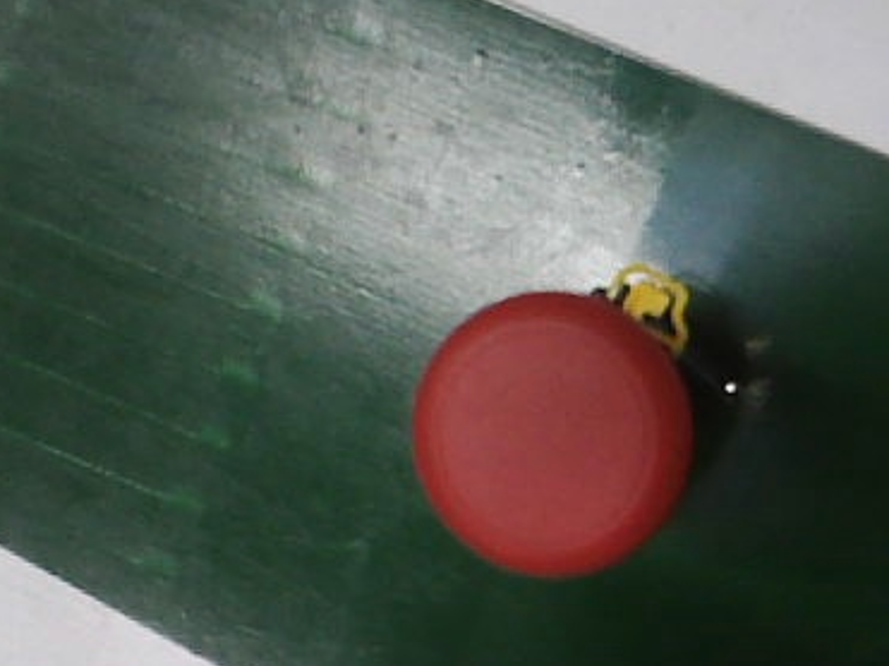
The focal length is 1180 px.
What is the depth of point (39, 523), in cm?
26.4
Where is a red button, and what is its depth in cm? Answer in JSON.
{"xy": [552, 430], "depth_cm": 15.2}
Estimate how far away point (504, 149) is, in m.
0.230
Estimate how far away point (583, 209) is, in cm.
22.7
